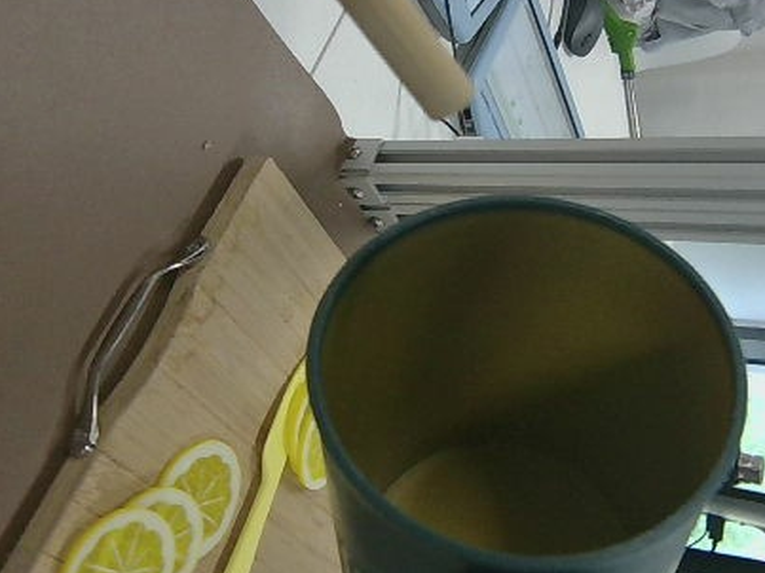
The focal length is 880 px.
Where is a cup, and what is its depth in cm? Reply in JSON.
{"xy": [526, 370], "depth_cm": 20.7}
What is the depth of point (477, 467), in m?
0.22
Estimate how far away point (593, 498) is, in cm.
21.4
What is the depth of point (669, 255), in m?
0.17
